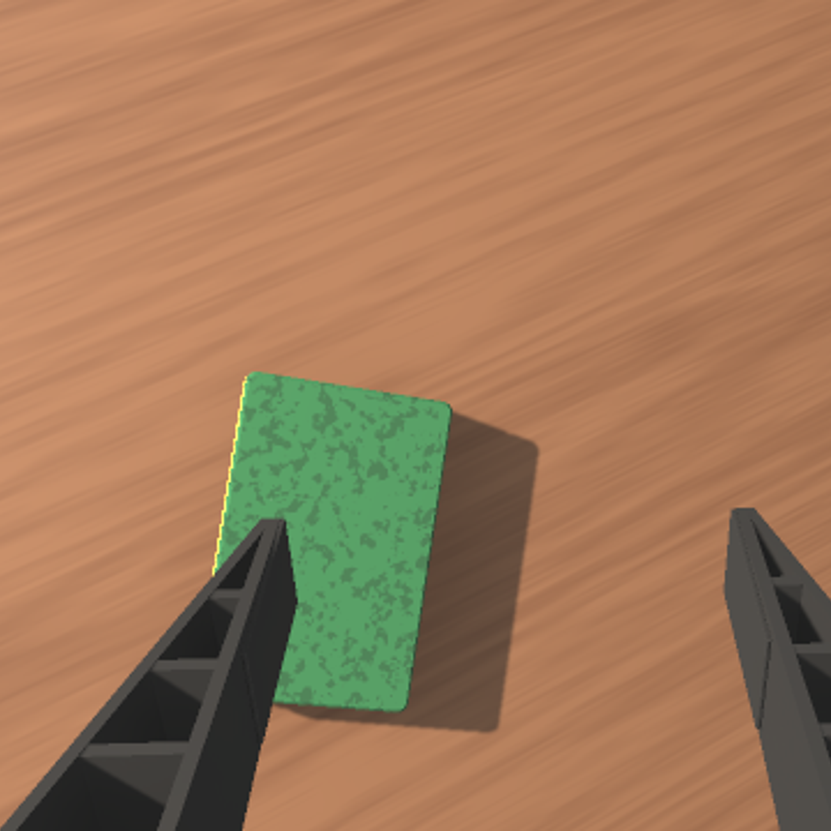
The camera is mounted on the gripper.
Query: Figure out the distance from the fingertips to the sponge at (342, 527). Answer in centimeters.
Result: 25.8
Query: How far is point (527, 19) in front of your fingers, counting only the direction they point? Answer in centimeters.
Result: 34.2
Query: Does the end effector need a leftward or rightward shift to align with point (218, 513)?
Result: left
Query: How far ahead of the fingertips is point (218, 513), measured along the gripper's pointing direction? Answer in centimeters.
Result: 21.9
